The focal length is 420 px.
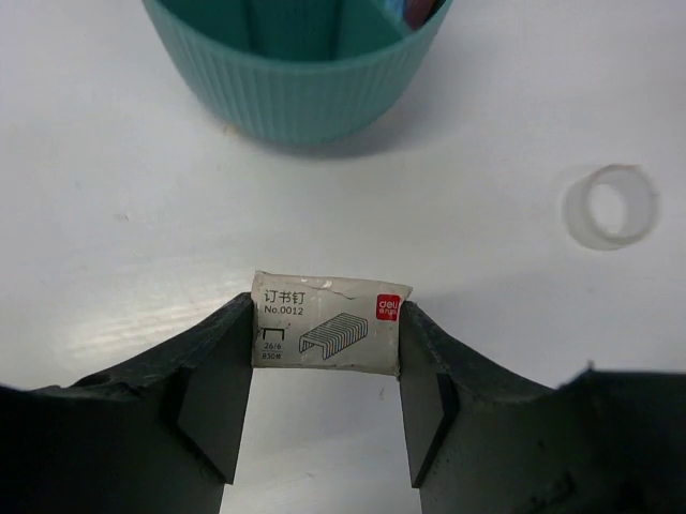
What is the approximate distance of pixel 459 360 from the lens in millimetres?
89

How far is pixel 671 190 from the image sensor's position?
277 mm

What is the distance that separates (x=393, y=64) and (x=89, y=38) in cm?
19.6

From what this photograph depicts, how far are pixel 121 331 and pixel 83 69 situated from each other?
0.518 feet

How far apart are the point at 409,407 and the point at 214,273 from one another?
0.505 feet

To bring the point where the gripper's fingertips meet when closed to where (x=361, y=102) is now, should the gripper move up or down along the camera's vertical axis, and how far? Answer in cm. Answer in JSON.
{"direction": "up", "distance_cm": 9.2}

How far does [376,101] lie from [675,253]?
222 millimetres

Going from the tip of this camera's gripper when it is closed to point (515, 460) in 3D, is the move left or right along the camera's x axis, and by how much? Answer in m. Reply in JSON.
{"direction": "right", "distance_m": 0.028}

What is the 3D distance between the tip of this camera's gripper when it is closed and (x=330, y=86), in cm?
9.3

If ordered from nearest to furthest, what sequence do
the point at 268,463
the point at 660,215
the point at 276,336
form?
the point at 276,336
the point at 268,463
the point at 660,215

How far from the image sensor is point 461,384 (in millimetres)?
73

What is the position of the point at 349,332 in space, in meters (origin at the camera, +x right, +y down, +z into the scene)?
(0.002, 0.023, 0.136)

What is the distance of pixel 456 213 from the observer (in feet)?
0.846

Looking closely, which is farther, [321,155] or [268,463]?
[321,155]

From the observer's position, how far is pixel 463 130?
26.8 centimetres

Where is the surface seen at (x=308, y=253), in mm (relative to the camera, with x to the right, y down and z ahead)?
(-20, -4, 244)

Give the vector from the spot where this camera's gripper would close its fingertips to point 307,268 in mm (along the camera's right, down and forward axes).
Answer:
(-15, -12, 94)

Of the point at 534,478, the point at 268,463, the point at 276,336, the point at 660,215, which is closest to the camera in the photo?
the point at 534,478

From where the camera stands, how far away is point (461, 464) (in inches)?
2.69

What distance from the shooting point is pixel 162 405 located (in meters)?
0.073

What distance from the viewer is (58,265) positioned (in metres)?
0.229

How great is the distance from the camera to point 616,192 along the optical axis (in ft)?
0.894

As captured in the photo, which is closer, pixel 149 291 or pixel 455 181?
pixel 149 291

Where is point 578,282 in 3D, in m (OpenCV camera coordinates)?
(0.146, 0.013, 0.260)

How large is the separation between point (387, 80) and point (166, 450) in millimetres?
172

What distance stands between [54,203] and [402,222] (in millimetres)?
199

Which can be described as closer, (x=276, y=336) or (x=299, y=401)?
(x=276, y=336)
